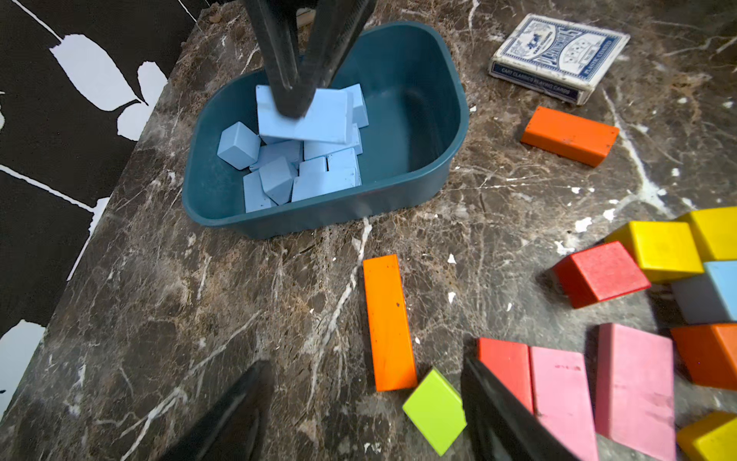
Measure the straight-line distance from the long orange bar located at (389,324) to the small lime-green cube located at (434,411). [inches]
It comes to 2 inches.

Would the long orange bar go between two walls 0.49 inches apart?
No.

